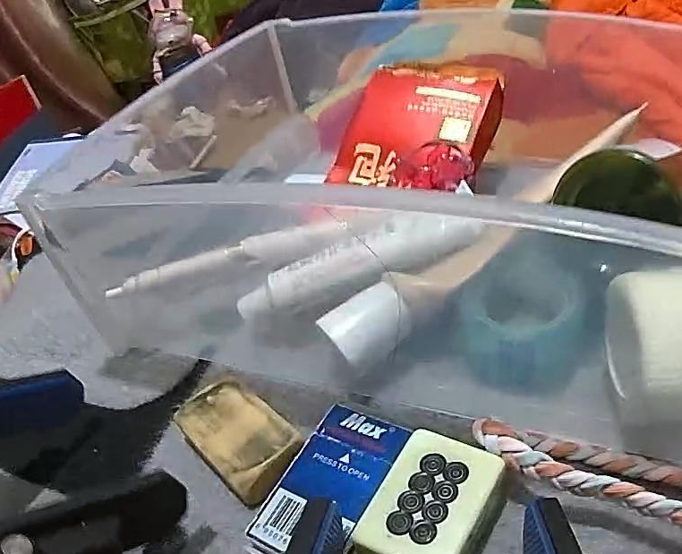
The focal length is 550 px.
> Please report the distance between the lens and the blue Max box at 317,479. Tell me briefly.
Maybe 137 millimetres.
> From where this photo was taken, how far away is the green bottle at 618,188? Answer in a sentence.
That's 140 millimetres.
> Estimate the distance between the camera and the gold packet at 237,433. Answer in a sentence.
The camera is 151 millimetres from the gold packet at 237,433.
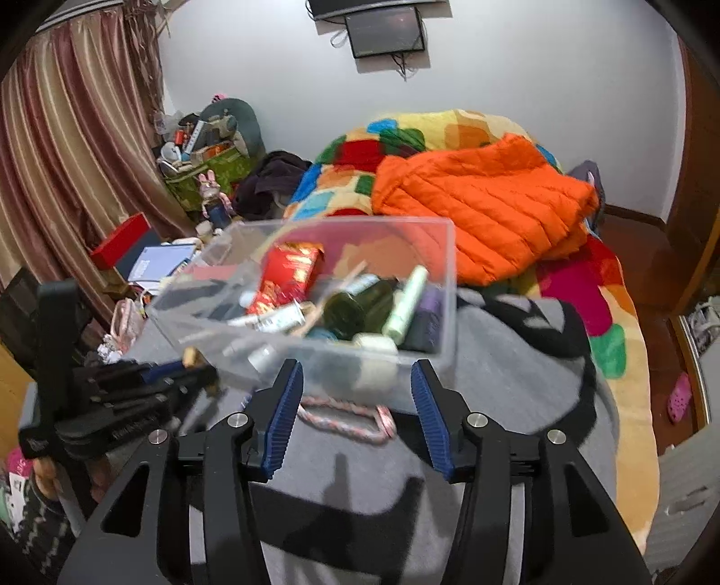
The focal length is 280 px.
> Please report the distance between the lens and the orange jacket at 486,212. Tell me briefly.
Maybe 417 millimetres.
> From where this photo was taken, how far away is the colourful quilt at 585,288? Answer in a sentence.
That's 372 millimetres.
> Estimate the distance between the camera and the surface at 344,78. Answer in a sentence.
The camera is 1260 millimetres from the surface at 344,78.
